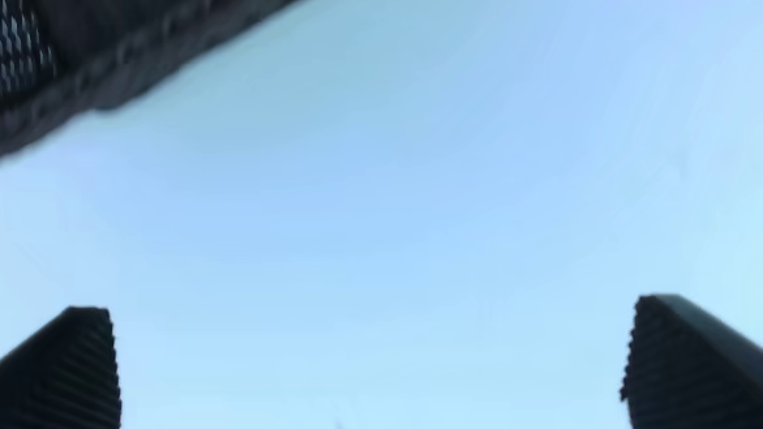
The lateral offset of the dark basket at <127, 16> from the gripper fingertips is 0.113 m to the left.
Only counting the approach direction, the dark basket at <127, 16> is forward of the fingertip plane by 0.282 m.
